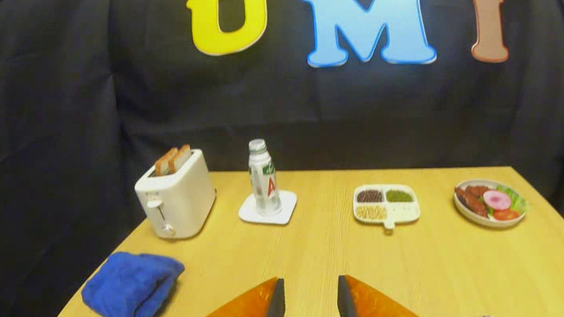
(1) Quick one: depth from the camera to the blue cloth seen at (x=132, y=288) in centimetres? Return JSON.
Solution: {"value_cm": 29.5}
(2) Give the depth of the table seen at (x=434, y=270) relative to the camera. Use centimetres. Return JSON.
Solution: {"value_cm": 33.5}
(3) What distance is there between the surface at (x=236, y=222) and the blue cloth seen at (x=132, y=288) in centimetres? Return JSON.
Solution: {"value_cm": 31.2}
